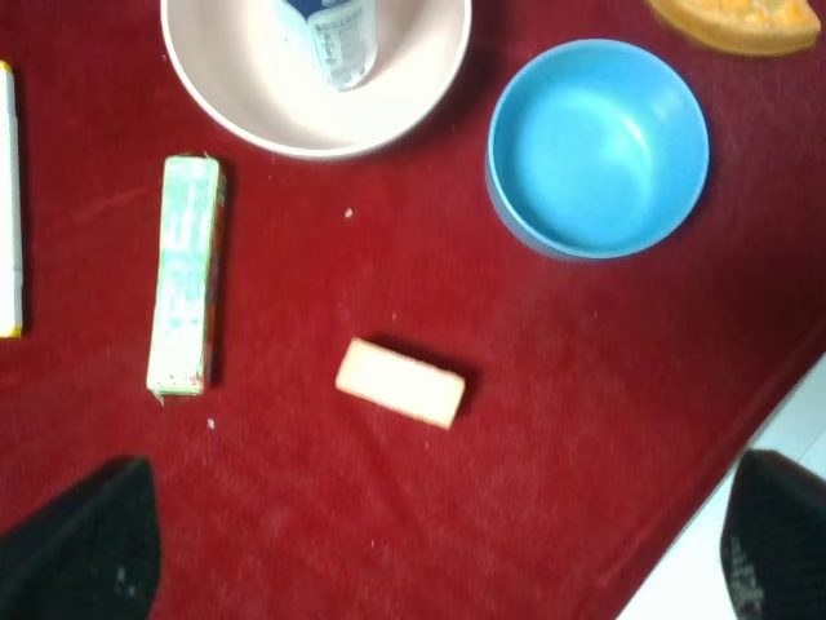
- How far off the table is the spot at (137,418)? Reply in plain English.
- Its height is 0.0cm.
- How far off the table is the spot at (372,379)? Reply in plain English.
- It's 3.3cm up.
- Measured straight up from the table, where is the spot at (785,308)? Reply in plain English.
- Its height is 0.0cm.
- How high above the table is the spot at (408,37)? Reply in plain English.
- Its height is 1.8cm.
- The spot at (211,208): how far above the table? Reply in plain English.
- It's 1.8cm up.
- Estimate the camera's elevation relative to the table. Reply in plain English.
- The camera is at 45.1cm.
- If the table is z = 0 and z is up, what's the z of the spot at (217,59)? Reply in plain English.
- It's 3.0cm up.
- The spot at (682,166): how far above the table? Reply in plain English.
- It's 2.9cm up.
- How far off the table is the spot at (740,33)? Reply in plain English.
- It's 2.5cm up.
